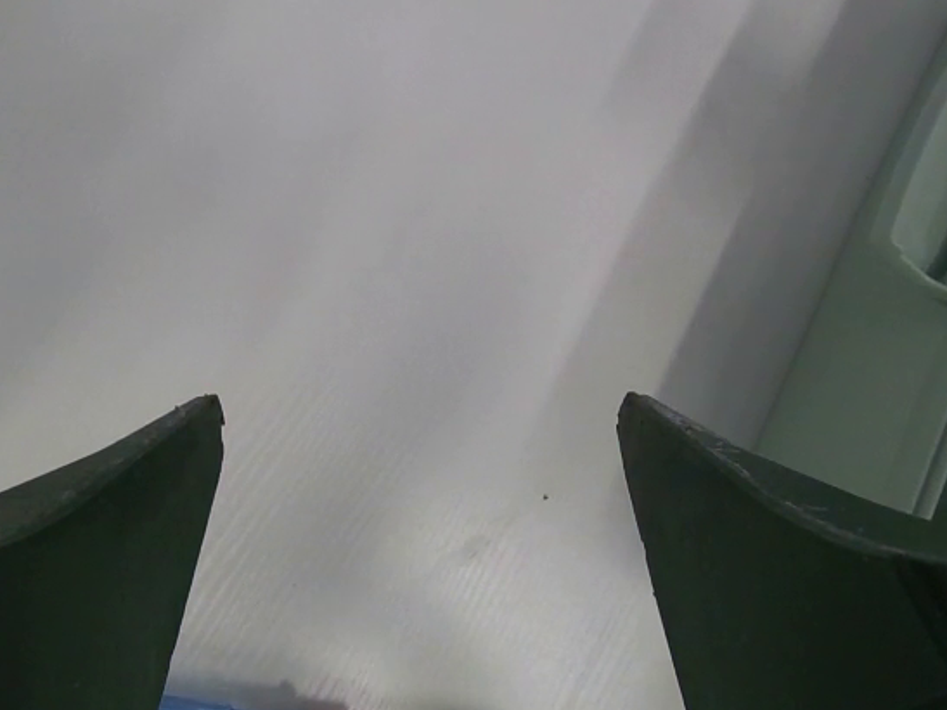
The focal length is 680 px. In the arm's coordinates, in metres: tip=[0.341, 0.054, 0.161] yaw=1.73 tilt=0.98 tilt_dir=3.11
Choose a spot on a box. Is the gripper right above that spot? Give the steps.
Box: pixel (908, 345)
Where the gripper would land: (332, 400)
Offset right in the picture ≈ 0.231 m
Offset up in the picture ≈ 0.020 m
Picture right, in the arm's axes = (cos(yaw), sin(yaw)) = (cos(1.73), sin(1.73)) = (-0.159, 0.987)
Picture up, in the arm's axes = (-sin(yaw), cos(yaw)) = (-0.987, -0.159)
Move = offset right × picture right + offset up × picture up = 0.231 × (-0.159, 0.987) + 0.020 × (-0.987, -0.159) = (-0.056, 0.225) m
Target = tip + move = (0.341, 0.054) + (-0.056, 0.225) = (0.285, 0.279) m
Distance to move = √((-0.056)² + 0.225²) = 0.232 m
Lined up (within 0.02 m)? 0.232 ≥ 0.02, so no
